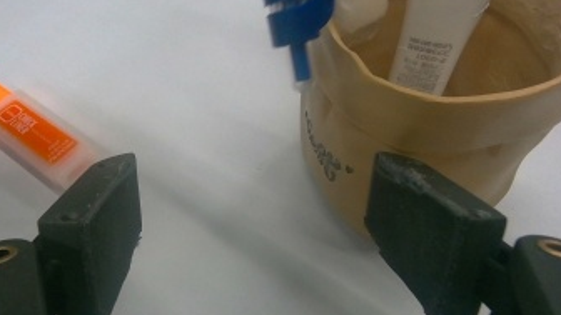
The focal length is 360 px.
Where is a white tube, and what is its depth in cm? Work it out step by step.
Location: (443, 30)
Edge pixels: (402, 21), (468, 38)
Apparent size = √((468 − 402)² + (38 − 21)²) = 68 px
Real size ≈ 2.1 cm
Distance from the camera = focal length × real size ÷ apparent size = 360 × 2.1 ÷ 68 = 11.1 cm
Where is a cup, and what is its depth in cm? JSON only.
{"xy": [458, 122], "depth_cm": 8.5}
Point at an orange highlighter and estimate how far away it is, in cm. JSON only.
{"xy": [29, 134], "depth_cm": 19.5}
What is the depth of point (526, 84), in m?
0.12
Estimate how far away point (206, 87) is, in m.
0.22
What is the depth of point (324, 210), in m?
0.16
